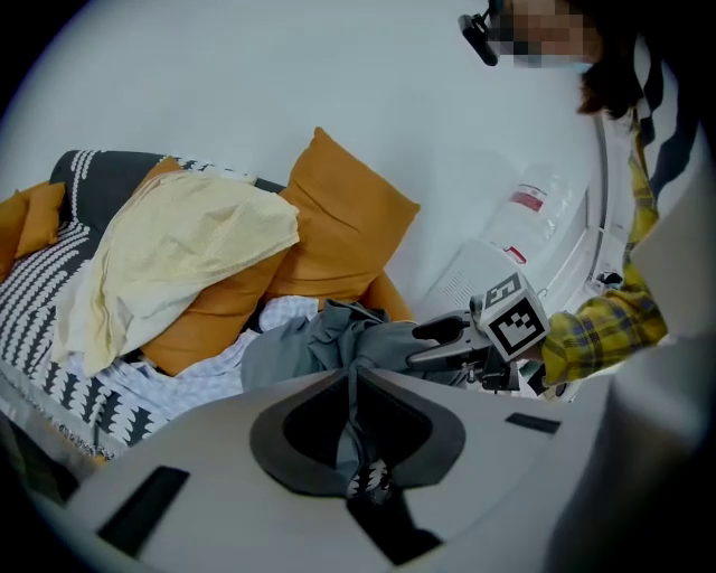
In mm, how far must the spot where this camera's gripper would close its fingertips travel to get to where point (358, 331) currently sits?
224

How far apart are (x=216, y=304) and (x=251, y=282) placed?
0.223ft

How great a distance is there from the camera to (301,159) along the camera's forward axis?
1.235ft

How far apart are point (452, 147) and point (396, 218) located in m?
0.407

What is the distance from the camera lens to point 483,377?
184mm

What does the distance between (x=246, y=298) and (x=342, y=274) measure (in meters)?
0.247

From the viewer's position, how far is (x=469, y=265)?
691 mm

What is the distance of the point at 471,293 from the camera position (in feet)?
2.143

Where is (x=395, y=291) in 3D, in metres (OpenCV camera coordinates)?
(0.128, 0.013, 0.502)

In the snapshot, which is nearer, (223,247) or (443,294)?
(223,247)

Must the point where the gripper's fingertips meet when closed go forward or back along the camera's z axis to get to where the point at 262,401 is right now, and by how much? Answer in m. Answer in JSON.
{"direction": "back", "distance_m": 0.053}

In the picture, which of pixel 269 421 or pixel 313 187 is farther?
pixel 313 187

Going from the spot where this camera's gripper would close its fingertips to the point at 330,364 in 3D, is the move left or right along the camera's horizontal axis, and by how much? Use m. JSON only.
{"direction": "left", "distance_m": 0.052}

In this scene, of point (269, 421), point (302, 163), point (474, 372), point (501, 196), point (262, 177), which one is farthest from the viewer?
point (501, 196)

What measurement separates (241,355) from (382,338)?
253 mm

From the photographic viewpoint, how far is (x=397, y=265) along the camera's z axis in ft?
2.465

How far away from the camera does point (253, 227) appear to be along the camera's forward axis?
0.718 feet

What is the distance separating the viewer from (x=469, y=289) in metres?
0.668

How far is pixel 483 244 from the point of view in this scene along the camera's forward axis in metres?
0.641

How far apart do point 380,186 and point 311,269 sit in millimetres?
298

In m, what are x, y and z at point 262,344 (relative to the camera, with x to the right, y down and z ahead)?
(-0.162, 0.102, 0.273)

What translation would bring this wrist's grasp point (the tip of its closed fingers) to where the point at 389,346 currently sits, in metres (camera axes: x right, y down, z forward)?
(0.057, 0.052, 0.179)

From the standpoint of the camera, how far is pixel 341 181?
1.268 feet

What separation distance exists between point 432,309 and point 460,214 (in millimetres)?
482

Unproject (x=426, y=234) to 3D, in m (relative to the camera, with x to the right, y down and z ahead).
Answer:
(0.318, -0.229, 0.680)

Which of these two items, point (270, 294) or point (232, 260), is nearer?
point (232, 260)

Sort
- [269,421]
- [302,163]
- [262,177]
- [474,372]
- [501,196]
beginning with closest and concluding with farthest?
[269,421], [474,372], [302,163], [262,177], [501,196]
